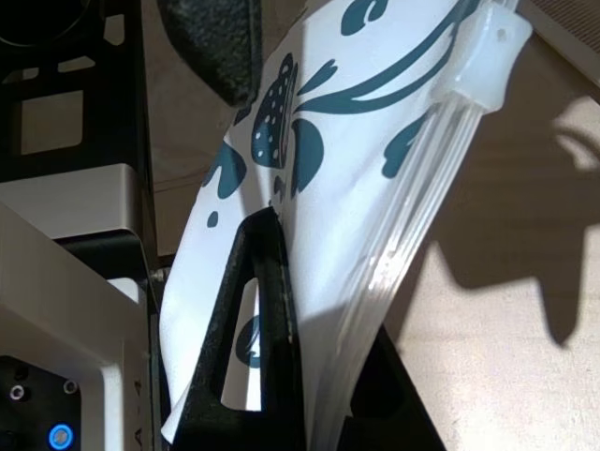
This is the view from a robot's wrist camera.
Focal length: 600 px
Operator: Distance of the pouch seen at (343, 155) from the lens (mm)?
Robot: 96 mm, roughly.
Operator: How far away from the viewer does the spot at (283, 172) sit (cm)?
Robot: 11.6 cm or so.
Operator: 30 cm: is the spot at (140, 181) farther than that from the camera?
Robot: yes
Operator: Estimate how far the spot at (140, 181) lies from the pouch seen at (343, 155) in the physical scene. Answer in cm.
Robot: About 34.5 cm apart.
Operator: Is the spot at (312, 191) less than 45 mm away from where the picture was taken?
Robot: no
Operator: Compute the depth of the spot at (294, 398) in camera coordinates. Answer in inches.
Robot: 3.0 in, roughly.
